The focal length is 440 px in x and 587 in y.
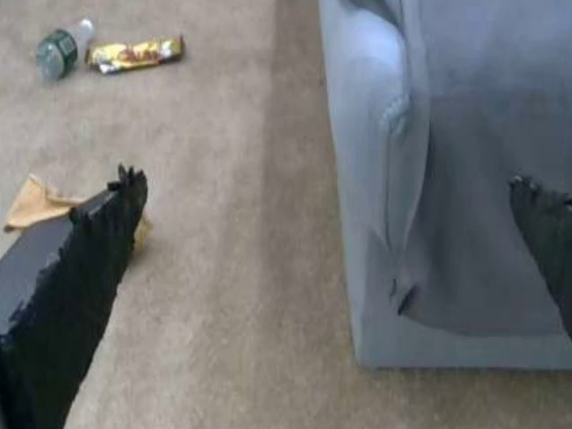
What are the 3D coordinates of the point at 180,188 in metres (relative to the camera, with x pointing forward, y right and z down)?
(0.704, -0.169, -0.032)

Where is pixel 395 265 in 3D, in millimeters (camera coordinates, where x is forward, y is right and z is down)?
(320, 80, 28)

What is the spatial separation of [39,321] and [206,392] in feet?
1.46

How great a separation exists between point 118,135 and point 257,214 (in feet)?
1.02

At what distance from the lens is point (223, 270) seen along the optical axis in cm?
60.1

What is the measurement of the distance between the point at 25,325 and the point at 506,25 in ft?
0.96

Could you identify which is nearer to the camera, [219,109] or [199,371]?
[199,371]

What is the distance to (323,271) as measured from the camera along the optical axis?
1.948 ft

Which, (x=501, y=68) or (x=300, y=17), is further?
(x=300, y=17)

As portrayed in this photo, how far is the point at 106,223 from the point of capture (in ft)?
0.33

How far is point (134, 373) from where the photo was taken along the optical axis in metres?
0.52

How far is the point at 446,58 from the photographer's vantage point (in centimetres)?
26.7

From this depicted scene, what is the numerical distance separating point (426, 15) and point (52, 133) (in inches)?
29.15

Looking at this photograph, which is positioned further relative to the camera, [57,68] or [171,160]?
[57,68]

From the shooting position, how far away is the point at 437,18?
0.28m

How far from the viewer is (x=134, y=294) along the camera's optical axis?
0.58m

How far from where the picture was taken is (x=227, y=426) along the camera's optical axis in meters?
0.47

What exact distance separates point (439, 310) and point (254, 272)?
31.0cm

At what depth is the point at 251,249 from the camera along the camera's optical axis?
62.3cm

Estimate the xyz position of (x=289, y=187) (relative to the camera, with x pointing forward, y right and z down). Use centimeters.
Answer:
(69.8, 0.6, -3.3)

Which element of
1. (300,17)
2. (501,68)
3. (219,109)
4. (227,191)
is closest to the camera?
(501,68)

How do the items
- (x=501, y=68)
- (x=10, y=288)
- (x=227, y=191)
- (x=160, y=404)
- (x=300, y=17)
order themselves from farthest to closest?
1. (x=300, y=17)
2. (x=227, y=191)
3. (x=160, y=404)
4. (x=501, y=68)
5. (x=10, y=288)

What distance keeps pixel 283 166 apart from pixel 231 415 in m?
0.34
